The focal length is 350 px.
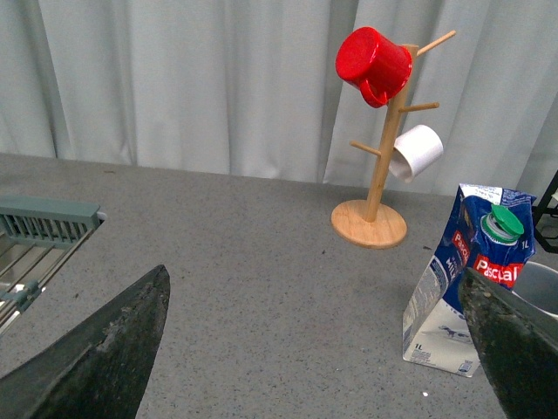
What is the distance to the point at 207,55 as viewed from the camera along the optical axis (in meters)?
0.608

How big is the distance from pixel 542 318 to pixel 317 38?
583mm

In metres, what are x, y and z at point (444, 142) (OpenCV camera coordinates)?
(0.306, -0.133, 0.640)

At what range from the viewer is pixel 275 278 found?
48.9 cm

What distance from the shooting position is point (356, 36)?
16.32 inches

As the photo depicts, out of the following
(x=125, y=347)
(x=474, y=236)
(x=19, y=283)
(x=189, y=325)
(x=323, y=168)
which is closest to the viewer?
(x=125, y=347)

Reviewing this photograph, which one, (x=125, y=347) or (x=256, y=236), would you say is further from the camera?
(x=256, y=236)

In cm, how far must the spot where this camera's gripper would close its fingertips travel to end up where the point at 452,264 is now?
29.2

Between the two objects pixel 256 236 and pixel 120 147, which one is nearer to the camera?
pixel 256 236

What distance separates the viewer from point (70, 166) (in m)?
0.733

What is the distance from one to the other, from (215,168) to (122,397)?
680 millimetres

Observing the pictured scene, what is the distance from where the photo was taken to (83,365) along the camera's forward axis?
63 mm

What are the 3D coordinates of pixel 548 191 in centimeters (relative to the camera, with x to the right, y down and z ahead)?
(46.2, -4.0, 58.9)

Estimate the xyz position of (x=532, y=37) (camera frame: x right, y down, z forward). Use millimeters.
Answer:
(400, -280, 544)

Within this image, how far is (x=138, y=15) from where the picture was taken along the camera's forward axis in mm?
584

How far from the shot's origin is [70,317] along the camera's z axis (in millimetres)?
416

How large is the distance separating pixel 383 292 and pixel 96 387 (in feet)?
1.488

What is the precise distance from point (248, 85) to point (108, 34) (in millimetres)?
263

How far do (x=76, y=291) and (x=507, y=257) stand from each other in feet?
1.597

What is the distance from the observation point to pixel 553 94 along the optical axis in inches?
23.02

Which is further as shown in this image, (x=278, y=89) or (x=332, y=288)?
(x=278, y=89)

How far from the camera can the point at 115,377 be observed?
0.073 m

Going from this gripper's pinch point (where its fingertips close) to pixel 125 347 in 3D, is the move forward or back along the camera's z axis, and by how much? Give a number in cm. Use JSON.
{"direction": "back", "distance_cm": 2.6}

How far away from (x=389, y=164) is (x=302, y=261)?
8.10 inches

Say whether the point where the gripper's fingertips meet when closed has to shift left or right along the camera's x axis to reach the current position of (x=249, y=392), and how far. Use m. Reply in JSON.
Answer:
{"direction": "left", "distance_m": 0.039}

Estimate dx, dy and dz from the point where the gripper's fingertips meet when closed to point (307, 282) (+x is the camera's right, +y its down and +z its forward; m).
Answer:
(0.030, 0.076, 0.385)

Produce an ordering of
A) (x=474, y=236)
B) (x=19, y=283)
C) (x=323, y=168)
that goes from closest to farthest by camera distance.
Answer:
1. (x=474, y=236)
2. (x=19, y=283)
3. (x=323, y=168)
